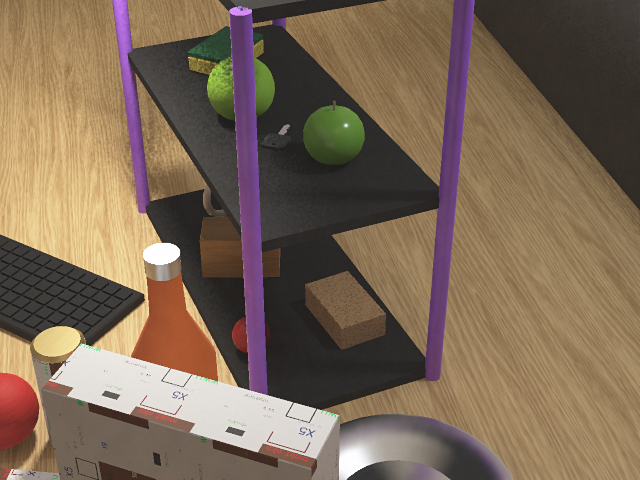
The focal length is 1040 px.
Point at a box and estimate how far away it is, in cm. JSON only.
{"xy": [345, 310], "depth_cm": 119.1}
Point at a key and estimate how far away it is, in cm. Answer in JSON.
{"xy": [277, 140], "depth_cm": 111.0}
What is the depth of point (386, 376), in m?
1.149
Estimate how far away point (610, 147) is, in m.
1.503
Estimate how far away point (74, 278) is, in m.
1.287
